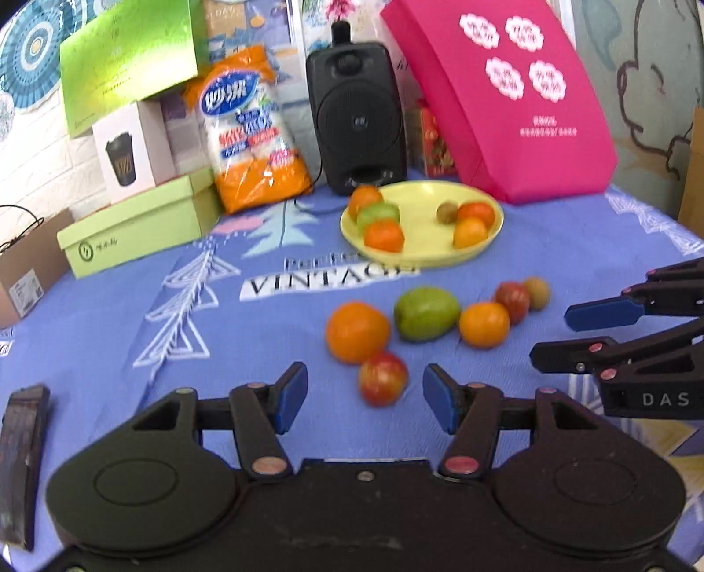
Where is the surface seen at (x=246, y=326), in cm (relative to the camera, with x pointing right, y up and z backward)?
(-9.9, -3.0, -26.6)

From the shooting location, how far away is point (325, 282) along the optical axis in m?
0.310

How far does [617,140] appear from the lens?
0.622m

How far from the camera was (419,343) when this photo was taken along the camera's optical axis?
22.9 cm

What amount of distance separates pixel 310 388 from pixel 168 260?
12.46 inches

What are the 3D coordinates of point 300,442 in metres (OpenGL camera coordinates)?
(-0.036, -0.087, -0.171)

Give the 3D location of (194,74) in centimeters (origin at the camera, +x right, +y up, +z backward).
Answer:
(-25.2, 32.1, -36.5)

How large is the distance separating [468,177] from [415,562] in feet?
1.432

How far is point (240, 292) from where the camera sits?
30.7 cm

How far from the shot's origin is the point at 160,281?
348mm

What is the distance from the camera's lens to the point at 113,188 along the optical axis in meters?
0.403

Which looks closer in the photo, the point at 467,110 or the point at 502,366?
the point at 502,366

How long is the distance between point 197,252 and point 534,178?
1.512 feet

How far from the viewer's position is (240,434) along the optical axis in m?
0.071

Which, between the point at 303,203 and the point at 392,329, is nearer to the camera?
the point at 392,329

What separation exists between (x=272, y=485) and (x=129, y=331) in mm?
309

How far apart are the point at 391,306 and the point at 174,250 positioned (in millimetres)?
338

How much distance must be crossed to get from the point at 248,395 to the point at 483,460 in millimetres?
68

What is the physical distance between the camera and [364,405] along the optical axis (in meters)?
0.191

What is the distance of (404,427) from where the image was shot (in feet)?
0.571

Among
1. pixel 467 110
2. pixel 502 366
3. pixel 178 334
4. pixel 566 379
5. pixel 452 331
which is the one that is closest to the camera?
pixel 566 379

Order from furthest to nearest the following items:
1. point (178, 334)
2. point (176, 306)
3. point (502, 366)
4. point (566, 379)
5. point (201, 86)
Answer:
point (201, 86) > point (176, 306) > point (178, 334) > point (502, 366) > point (566, 379)

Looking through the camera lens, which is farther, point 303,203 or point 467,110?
point 303,203
